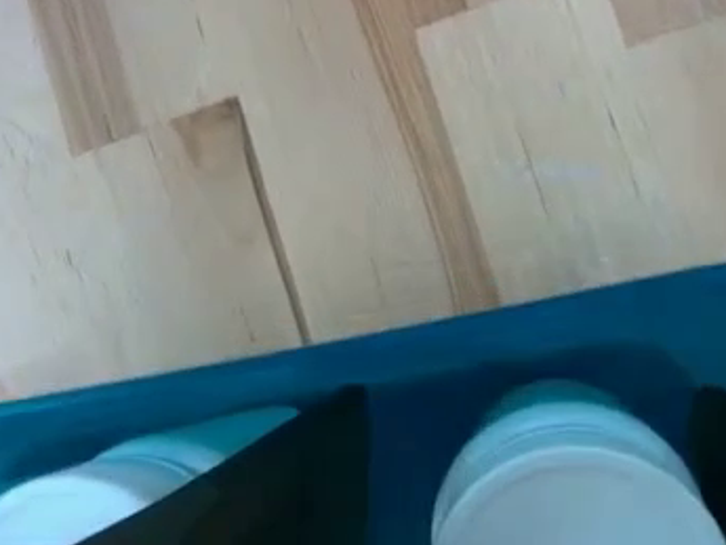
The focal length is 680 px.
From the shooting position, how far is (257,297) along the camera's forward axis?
156 mm

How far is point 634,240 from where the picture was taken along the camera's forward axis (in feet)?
0.446

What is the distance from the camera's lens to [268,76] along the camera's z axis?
0.163m

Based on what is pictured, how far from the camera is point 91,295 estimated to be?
16.7 cm

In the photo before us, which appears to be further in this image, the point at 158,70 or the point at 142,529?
the point at 158,70

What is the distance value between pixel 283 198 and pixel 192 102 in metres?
0.032

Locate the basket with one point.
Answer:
[421, 341]

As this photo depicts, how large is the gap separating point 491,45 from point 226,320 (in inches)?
3.31

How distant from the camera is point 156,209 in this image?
16.7 cm

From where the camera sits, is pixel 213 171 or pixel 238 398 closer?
pixel 238 398

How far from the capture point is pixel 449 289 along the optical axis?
0.470 feet

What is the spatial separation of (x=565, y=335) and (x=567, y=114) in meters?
0.056

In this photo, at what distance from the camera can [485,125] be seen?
148mm

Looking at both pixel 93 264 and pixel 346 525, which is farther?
pixel 93 264

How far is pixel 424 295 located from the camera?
144 millimetres

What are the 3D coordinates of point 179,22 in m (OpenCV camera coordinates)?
(-0.042, -0.058, 0.170)

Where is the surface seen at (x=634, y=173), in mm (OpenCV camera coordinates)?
(58, -21, 139)

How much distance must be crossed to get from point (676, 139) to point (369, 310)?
75 millimetres
